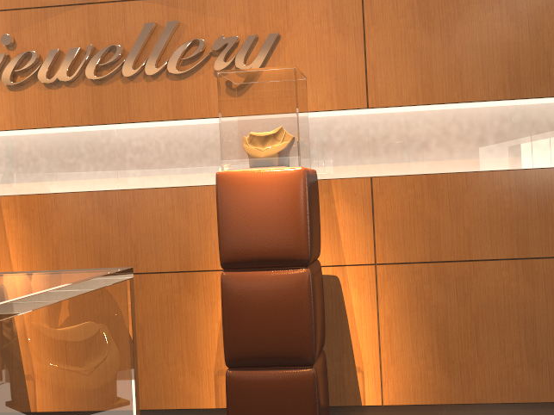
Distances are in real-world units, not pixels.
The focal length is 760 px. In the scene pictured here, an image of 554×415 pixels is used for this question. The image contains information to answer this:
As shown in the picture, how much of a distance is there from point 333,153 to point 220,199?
0.98m

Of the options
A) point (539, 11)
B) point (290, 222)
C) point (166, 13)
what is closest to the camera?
point (290, 222)

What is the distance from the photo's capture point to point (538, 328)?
170 inches

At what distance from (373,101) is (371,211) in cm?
65

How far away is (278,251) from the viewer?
3.74 meters

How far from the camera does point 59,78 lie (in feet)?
15.5

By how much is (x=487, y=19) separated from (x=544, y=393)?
2.18m

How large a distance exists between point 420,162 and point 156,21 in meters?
1.80

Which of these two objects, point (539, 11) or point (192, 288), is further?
point (192, 288)

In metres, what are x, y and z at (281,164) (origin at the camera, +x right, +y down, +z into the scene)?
(0.02, -0.21, 3.77)

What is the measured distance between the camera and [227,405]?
12.5 ft

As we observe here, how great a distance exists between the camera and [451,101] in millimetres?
4374

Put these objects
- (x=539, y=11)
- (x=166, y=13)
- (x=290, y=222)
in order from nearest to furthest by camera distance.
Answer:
(x=290, y=222) < (x=539, y=11) < (x=166, y=13)

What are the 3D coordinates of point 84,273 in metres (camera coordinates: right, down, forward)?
(-0.39, 0.13, 1.59)

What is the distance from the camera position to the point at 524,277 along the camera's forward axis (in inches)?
170

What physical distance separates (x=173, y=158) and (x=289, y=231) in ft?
4.05

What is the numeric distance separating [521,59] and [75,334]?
3571mm

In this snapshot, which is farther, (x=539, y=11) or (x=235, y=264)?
(x=539, y=11)

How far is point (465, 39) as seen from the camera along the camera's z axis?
4354 millimetres

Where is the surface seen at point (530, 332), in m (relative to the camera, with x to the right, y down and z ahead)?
(1.46, 0.72, 4.33)

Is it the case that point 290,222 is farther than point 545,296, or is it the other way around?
point 545,296

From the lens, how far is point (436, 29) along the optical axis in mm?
4379

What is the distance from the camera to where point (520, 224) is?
170 inches
